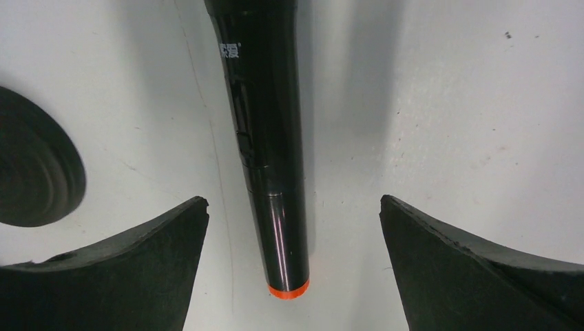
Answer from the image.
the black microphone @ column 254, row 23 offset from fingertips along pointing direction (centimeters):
4
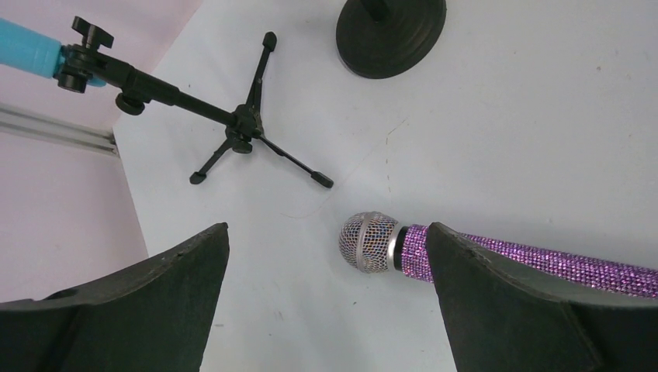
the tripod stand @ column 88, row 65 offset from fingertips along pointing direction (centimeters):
14
